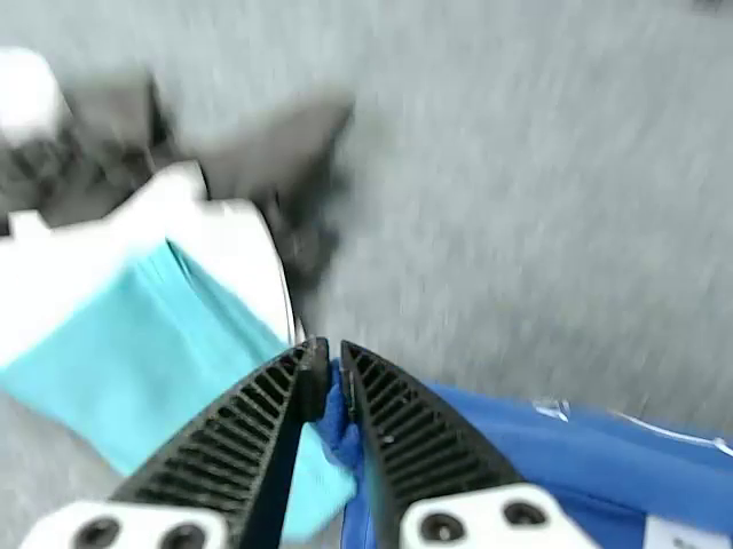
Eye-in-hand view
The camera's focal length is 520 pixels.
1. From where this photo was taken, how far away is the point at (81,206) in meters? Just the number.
0.331
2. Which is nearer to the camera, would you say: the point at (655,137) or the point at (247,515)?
point at (247,515)
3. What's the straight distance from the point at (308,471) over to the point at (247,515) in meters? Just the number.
0.201
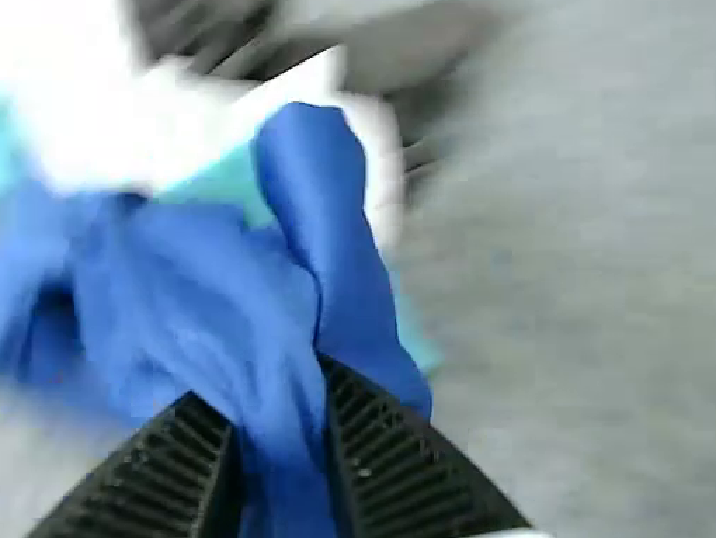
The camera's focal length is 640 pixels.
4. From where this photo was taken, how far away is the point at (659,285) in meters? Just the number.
0.340
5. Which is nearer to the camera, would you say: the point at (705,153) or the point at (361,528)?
point at (361,528)
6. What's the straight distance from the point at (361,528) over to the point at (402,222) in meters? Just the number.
0.271
